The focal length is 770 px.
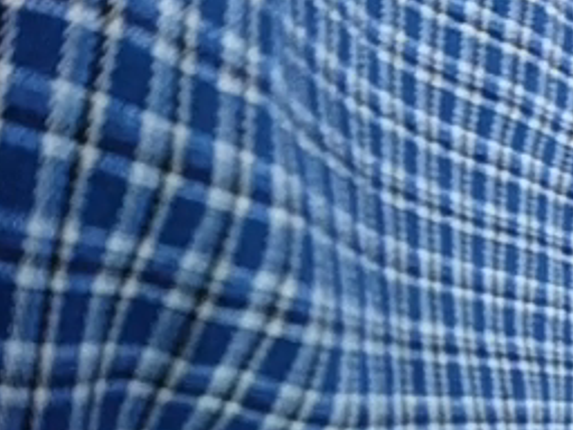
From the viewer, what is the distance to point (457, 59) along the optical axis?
0.098m

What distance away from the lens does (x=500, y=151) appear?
0.103 meters

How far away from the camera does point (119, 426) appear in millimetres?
62

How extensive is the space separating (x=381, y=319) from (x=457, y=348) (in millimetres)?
17

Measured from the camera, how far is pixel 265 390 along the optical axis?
7.0 centimetres

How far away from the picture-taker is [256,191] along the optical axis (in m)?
0.063

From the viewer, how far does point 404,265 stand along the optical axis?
9.1cm

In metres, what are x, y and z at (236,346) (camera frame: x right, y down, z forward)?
(-0.004, 0.011, 0.067)

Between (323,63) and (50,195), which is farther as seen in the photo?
(323,63)

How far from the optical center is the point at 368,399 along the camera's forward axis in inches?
3.17

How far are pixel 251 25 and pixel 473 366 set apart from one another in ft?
0.190

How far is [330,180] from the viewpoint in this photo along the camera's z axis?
7.8cm

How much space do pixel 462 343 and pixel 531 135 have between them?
32 millimetres

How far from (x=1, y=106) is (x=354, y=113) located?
0.151ft

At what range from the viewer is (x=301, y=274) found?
6.8 cm

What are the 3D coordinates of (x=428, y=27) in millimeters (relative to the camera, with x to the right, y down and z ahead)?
(18, -24, 95)

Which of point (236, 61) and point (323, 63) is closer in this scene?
point (236, 61)

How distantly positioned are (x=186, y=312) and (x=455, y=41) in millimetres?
56

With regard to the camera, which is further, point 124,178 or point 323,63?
point 323,63

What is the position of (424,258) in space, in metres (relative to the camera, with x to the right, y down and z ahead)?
(0.017, 0.005, 0.094)

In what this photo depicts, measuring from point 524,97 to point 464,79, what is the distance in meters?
0.012
